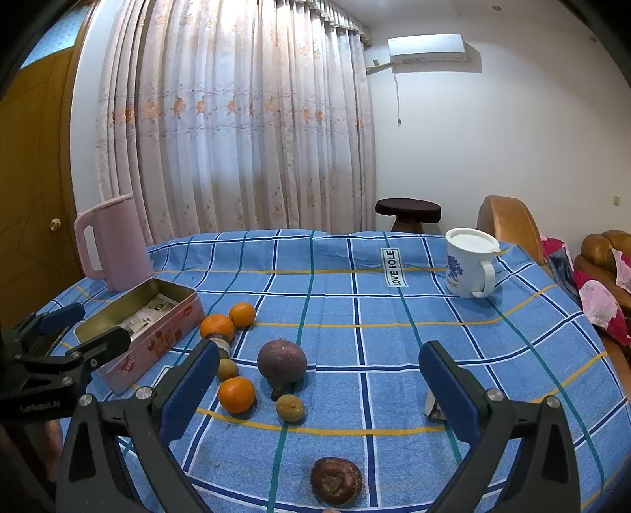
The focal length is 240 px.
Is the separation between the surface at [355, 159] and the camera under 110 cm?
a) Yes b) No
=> b
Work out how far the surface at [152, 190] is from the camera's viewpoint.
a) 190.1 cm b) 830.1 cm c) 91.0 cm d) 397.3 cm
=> c
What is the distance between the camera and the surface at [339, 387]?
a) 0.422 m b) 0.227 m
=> b
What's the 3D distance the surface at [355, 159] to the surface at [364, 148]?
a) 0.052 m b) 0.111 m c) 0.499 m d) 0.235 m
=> d
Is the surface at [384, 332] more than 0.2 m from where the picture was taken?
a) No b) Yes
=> b
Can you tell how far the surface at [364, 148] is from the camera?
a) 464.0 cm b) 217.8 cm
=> b
